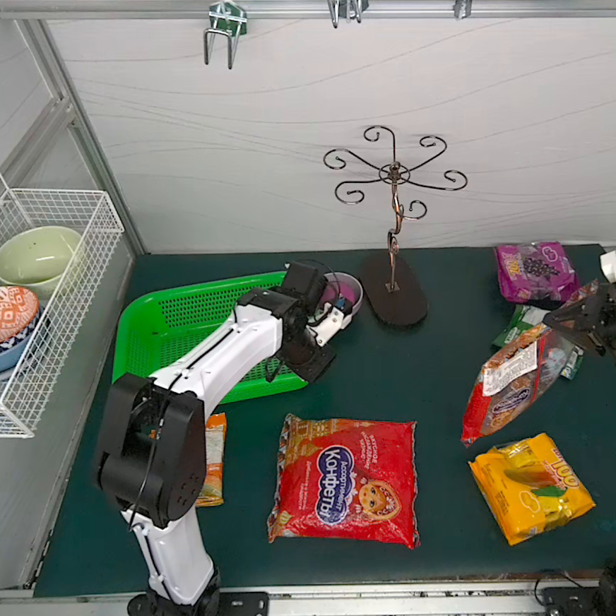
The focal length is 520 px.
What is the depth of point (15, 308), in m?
0.660
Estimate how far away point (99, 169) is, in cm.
105.6
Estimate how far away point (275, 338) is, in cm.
64.2
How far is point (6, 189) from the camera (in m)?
0.768
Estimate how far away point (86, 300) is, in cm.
72.3
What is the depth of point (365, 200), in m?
0.864
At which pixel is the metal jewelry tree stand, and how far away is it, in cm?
(394, 287), 114.5 cm
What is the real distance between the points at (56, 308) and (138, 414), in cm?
23.3
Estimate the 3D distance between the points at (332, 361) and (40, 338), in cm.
39.8
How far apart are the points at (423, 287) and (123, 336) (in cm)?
61.4
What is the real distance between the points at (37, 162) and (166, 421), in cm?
57.1
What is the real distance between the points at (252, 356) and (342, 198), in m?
0.356
